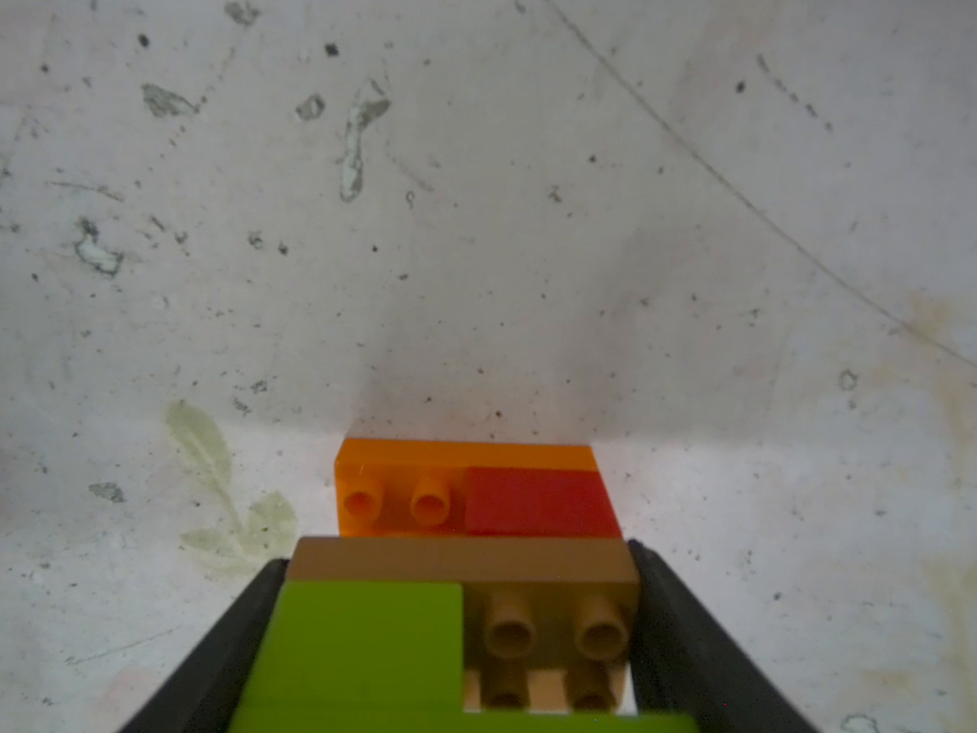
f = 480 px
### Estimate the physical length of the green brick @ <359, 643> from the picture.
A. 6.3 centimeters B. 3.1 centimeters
B.

